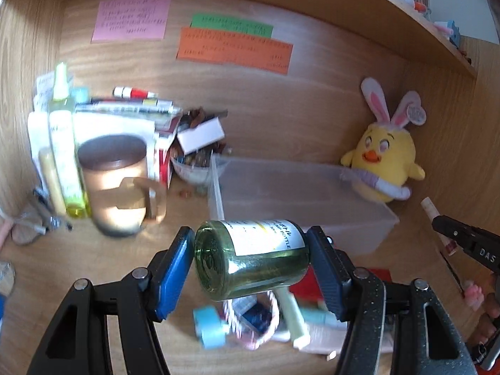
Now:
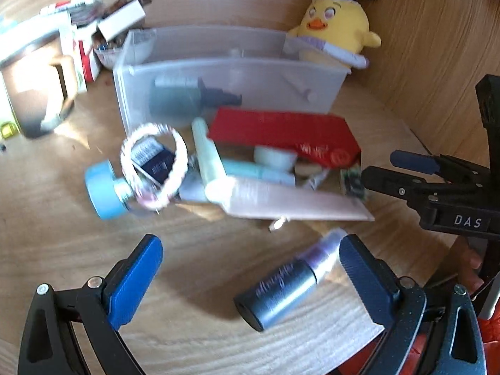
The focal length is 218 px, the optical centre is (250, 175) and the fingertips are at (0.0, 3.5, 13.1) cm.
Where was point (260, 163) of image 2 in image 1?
[323, 310]
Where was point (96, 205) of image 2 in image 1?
[205, 340]
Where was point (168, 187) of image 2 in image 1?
[266, 336]
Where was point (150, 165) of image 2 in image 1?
[250, 316]
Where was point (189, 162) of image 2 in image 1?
[279, 316]
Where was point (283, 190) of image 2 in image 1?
[338, 332]
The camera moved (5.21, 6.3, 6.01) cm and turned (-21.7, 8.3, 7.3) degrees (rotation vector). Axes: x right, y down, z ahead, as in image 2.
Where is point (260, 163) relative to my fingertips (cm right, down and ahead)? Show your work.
Same point in image 1: (323, 310)
Lens distortion: too large to triangulate
Estimated depth ≈ 18.2 cm
Right of the camera = (x − centre x) × depth / focal length = (260 − 250) × 18.2 / 218 = 0.8 cm
Down from the camera = (y − centre y) × depth / focal length = (163 − 175) × 18.2 / 218 = -1.0 cm
From the fingertips = (right, down, depth) − fingertips = (0.8, -1.0, 18.2) − (0.0, 3.5, 13.1) = (0.8, -4.5, 5.1) cm
Would closing now pinch that exact spot? no
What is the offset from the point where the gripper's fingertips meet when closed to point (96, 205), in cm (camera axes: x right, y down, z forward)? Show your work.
Same point in image 1: (205, 340)
Lens distortion: too large to triangulate
Estimated depth ≈ 11.1 cm
Right of the camera ≈ -9.7 cm
Down from the camera ≈ 1.9 cm
From the fingertips = (right, down, depth) − fingertips = (-9.7, 1.9, 11.1) − (0.0, 3.5, 13.1) = (-9.7, -1.6, -2.0) cm
Would closing now pinch that exact spot? no
